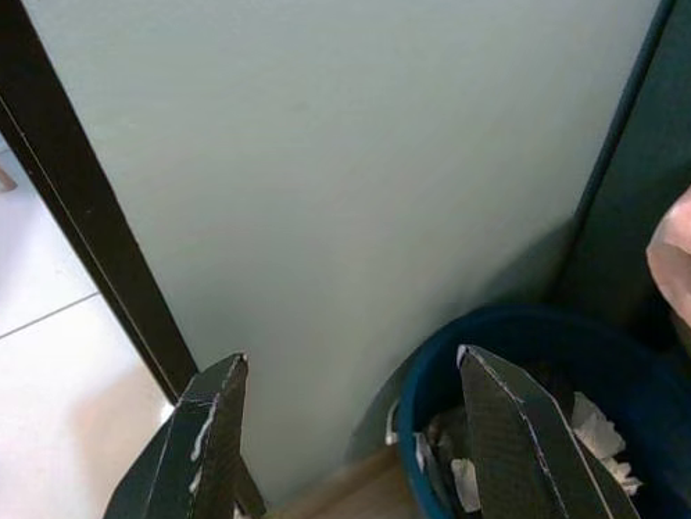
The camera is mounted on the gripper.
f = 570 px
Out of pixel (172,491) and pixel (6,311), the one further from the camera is pixel (6,311).
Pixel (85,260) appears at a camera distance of 32 cm.
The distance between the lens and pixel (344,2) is 29 cm.
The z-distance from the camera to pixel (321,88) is 32 cm.
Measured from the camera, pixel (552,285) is 73 cm away.
